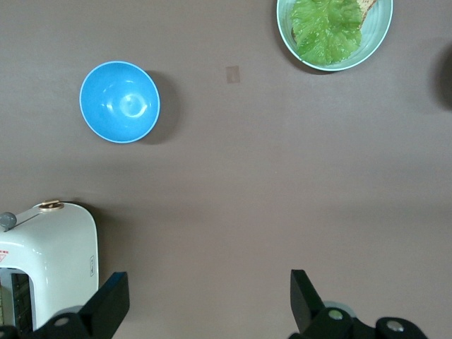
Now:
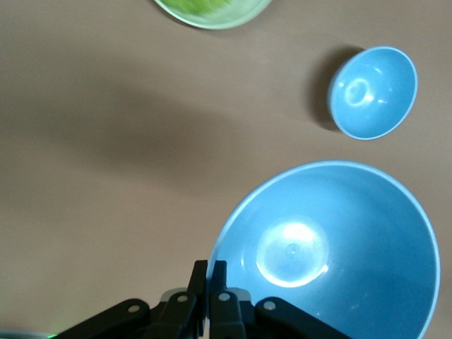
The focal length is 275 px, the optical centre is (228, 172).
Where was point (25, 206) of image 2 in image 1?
[228, 250]
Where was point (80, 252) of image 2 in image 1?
[273, 282]
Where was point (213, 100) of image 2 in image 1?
[357, 121]
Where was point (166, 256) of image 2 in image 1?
[346, 269]
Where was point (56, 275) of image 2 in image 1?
[257, 309]
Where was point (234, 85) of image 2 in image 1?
[370, 103]
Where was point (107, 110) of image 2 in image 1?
[278, 154]
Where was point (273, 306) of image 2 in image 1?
on the gripper
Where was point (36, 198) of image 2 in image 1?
[235, 241]
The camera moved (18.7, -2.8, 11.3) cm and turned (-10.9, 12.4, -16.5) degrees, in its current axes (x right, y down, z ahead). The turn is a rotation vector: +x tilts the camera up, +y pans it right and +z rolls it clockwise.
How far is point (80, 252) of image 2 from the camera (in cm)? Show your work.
Same point in image 1: (273, 282)
Lens distortion: small
Without the rotation = (273, 282) rotated by (10.9, -12.4, 16.5) degrees = (189, 225)
Shift in x = 189 - 80 = 109 px
Pixels from centre = 189 - 228 = -39 px
Depth = (focal length × move right - pixels from centre × move ahead) / shift = (275 × 18.7 - (-39) × 11.3) / 109 = (5142.5 - (-440.7)) / 109 = 5583.2 / 109 = 51.2 cm
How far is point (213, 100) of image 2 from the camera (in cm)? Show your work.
Same point in image 1: (357, 121)
Lens distortion: small
Without the rotation = (357, 121) rotated by (10.9, -12.4, 16.5) degrees = (310, 101)
Shift in x = 310 - 213 = 97 px
Pixels from centre = 310 - 228 = 82 px
Depth = (focal length × move right - pixels from centre × move ahead) / shift = (275 × 18.7 - 82 × 11.3) / 97 = (5142.5 - 926.6) / 97 = 4215.9 / 97 = 43.5 cm
